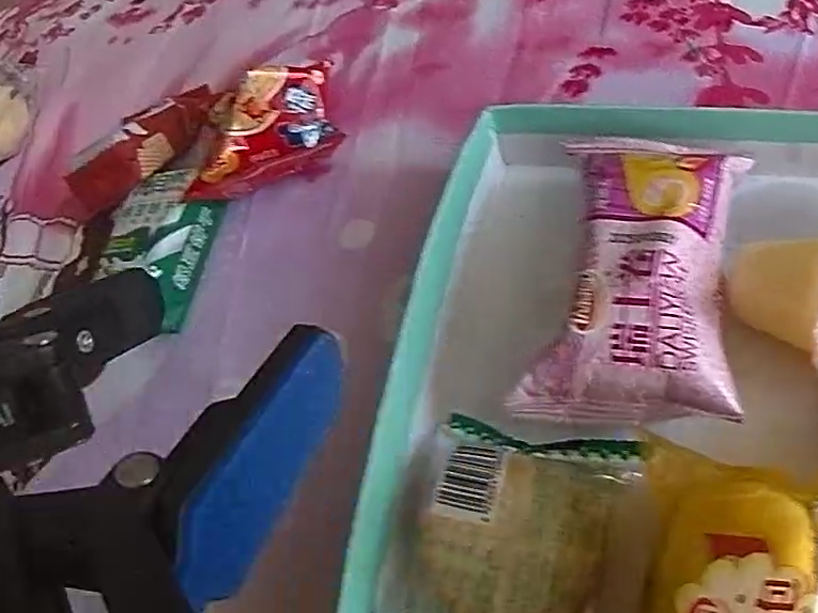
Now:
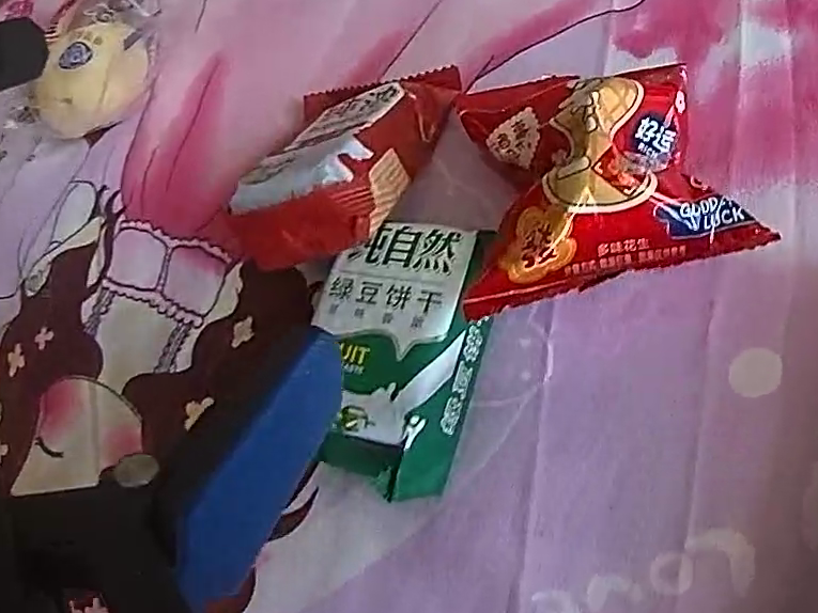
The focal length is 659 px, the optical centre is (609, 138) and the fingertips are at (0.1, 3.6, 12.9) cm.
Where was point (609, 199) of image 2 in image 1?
[248, 127]
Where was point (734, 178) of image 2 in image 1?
[362, 123]
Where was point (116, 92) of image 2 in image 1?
[6, 128]
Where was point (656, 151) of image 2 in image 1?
[300, 107]
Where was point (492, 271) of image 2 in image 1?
[196, 180]
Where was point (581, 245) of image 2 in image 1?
[240, 157]
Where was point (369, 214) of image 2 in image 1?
[140, 162]
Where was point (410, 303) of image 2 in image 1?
[159, 209]
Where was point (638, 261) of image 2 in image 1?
[276, 166]
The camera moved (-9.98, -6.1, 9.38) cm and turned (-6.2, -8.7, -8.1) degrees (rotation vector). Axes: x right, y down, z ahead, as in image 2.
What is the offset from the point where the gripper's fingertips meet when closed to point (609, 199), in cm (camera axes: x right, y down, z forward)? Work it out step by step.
Same point in image 1: (248, 127)
Lens distortion: too large to triangulate
Depth: about 14.9 cm
Right of the camera = (x - centre x) * depth / focal length = (609 - 609) * 14.9 / 659 = 0.0 cm
Down from the camera = (y - centre y) * depth / focal length = (199 - 138) * 14.9 / 659 = 1.4 cm
From the fingertips = (right, down, depth) - fingertips = (0.0, 1.4, 14.9) - (0.1, 3.6, 12.9) = (-0.1, -2.2, 2.0) cm
Between the fingers? no
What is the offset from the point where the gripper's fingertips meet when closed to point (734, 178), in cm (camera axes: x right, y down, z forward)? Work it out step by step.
Same point in image 1: (362, 123)
Lens distortion: too large to triangulate
Depth: about 19.3 cm
Right of the camera = (x - centre x) * depth / focal length = (734 - 609) * 19.3 / 659 = 3.7 cm
Down from the camera = (y - centre y) * depth / focal length = (178 - 138) * 19.3 / 659 = 1.2 cm
From the fingertips = (right, down, depth) - fingertips = (3.7, 1.2, 19.3) - (0.1, 3.6, 12.9) = (3.6, -2.4, 6.4) cm
Between the fingers? no
